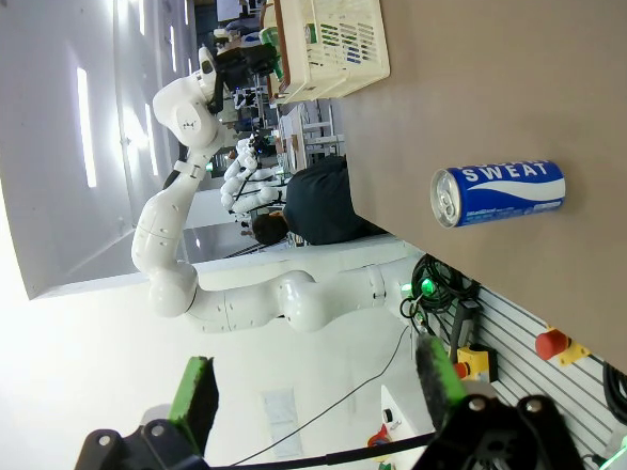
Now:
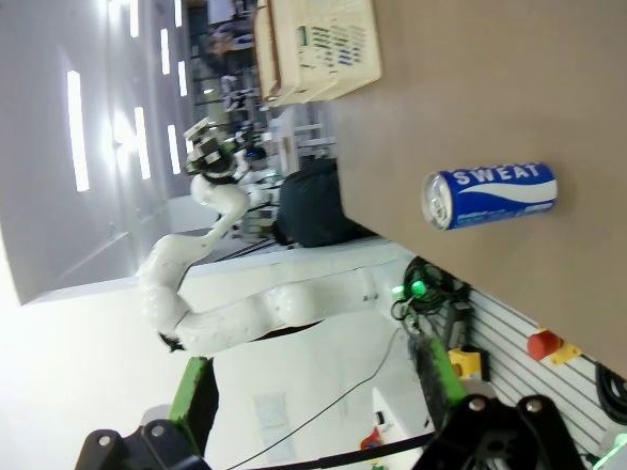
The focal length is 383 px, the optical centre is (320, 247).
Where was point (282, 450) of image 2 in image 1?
[289, 445]
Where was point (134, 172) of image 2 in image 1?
[142, 168]
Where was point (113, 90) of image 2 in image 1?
[122, 86]
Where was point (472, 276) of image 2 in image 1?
[481, 274]
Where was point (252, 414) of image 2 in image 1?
[260, 411]
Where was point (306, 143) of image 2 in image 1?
[314, 141]
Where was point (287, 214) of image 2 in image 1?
[296, 211]
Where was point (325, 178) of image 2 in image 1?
[335, 176]
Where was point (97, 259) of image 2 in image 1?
[106, 255]
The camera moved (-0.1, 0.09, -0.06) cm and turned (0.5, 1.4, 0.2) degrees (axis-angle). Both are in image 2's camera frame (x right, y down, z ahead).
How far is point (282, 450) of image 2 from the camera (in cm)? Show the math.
In image 1: (289, 445)
Lens distortion: too large to triangulate
Estimated depth ≈ 215.3 cm
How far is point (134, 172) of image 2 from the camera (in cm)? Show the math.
In image 1: (142, 168)
Lens distortion: too large to triangulate
Estimated depth ≈ 432.1 cm
